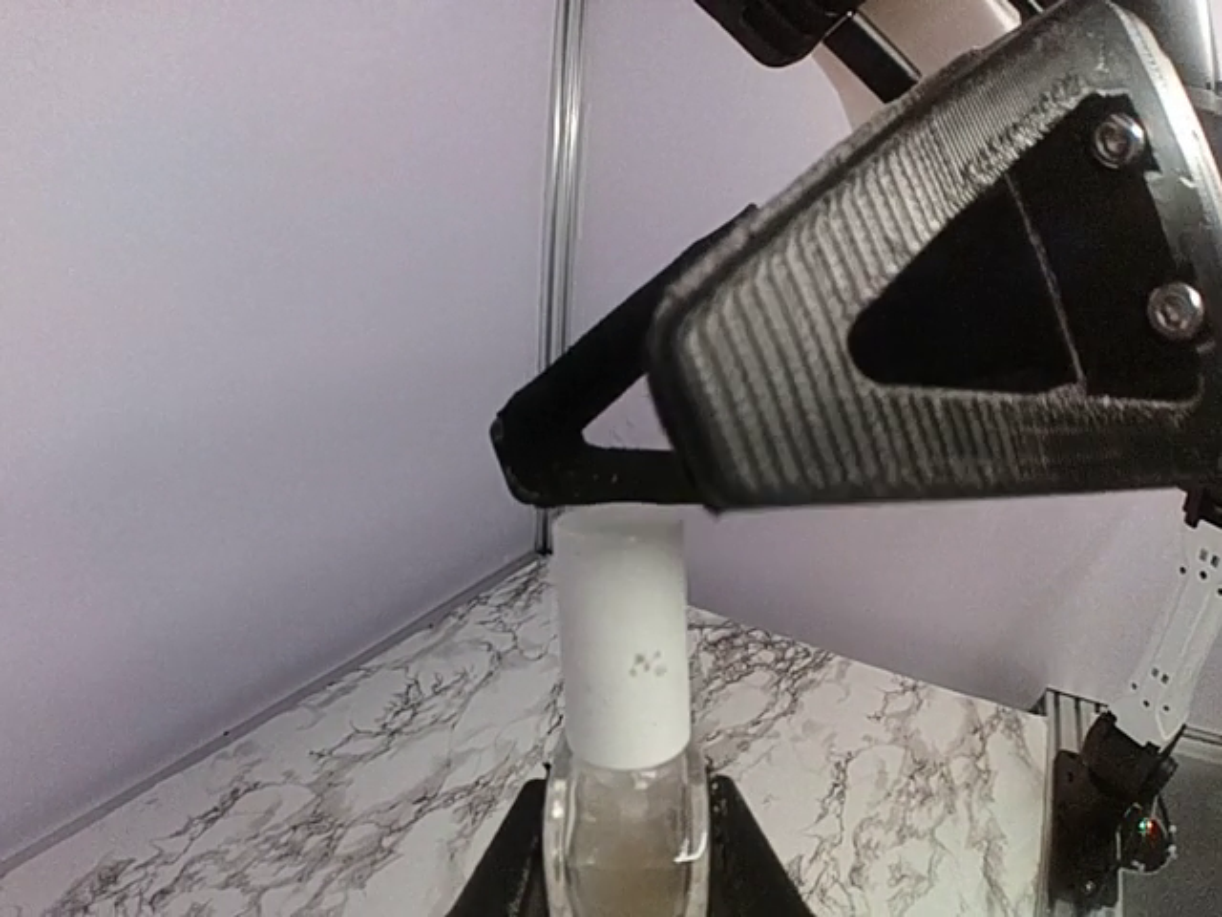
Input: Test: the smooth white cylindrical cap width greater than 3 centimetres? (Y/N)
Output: N
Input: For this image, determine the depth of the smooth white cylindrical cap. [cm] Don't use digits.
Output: Seven centimetres
